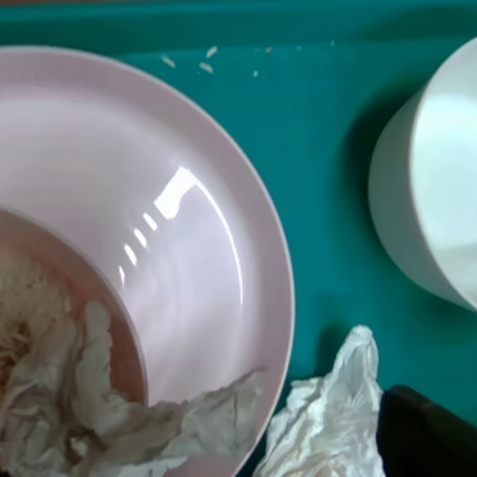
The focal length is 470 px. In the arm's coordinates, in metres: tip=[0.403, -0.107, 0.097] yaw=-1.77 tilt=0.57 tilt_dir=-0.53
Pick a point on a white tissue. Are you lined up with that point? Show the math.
White tissue: pixel (323, 460)
Where the gripper would land: (152, 360)
Offset right in the image: about 0.072 m
Offset up in the image: about -0.046 m
Image right, in the arm's axes = (cos(yaw), sin(yaw)) = (cos(-1.77), sin(-1.77)) = (-0.198, -0.980)
Image up, in the arm's axes = (-sin(yaw), cos(yaw)) = (0.980, -0.198)
Move = offset right * image right + offset up * image up = 0.072 * (-0.198, -0.980) + (-0.046) * (0.980, -0.198) = (-0.059, -0.061) m
Target = tip + move = (0.403, -0.107) + (-0.059, -0.061) = (0.344, -0.168) m
Distance to move = sqrt((-0.059)^2 + (-0.061)^2) = 0.085 m
Lined up (within 0.02 m)? 0.085 >= 0.02, so no
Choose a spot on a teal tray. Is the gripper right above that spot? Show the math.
Teal tray: pixel (358, 43)
Where the gripper would land: (152, 360)
Offset right in the image: about 0.100 m
Offset up in the image: about 0.136 m
Image right, in the arm's axes = (cos(yaw), sin(yaw)) = (cos(-1.77), sin(-1.77)) = (-0.198, -0.980)
Image up, in the arm's axes = (-sin(yaw), cos(yaw)) = (0.980, -0.198)
Move = offset right * image right + offset up * image up = 0.100 * (-0.198, -0.980) + 0.136 * (0.980, -0.198) = (0.113, -0.125) m
Target = tip + move = (0.403, -0.107) + (0.113, -0.125) = (0.516, -0.232) m
Distance to move = sqrt(0.113^2 + (-0.125)^2) = 0.169 m
Lined up (within 0.02 m)? 0.169 >= 0.02, so no
